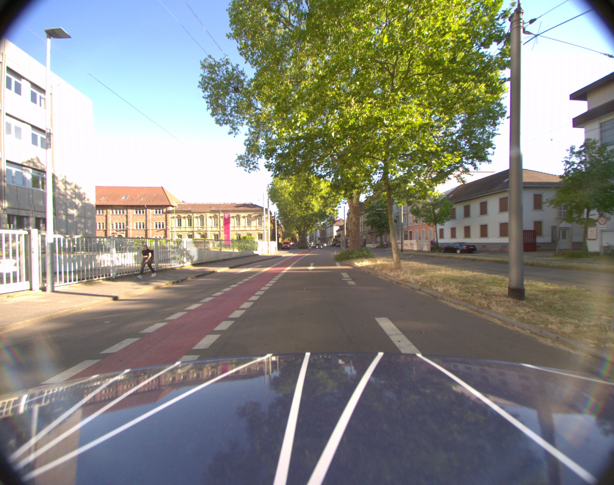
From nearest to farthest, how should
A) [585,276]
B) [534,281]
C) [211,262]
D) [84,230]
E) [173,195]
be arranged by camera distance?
[534,281] < [585,276] < [211,262] < [84,230] < [173,195]

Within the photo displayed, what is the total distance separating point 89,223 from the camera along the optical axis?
2948cm

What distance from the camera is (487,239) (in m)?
30.1

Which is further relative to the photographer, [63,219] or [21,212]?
[63,219]

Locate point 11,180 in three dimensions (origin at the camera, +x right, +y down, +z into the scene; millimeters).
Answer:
(-34659, -7501, 25188)

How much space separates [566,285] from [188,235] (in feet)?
200

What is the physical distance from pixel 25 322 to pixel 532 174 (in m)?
45.5

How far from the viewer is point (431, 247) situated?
114ft

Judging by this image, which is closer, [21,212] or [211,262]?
[211,262]

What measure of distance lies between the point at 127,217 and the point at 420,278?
6612 centimetres

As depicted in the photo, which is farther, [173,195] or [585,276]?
[173,195]

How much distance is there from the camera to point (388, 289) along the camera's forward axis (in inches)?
291

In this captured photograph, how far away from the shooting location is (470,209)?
32987mm

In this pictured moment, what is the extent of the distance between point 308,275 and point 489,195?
32227mm

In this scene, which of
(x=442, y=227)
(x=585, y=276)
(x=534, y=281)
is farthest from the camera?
(x=442, y=227)

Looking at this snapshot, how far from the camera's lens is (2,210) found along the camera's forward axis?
20553 millimetres

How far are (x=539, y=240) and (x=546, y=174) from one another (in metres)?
10.6

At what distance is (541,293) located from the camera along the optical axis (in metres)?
5.81

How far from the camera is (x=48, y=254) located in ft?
23.3

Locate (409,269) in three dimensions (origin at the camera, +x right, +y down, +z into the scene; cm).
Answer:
(481, 117, 1022)

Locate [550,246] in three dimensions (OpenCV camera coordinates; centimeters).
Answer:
(2965, 24, 2638)

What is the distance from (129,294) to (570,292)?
45.8ft

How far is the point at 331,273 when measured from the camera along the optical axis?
11461mm
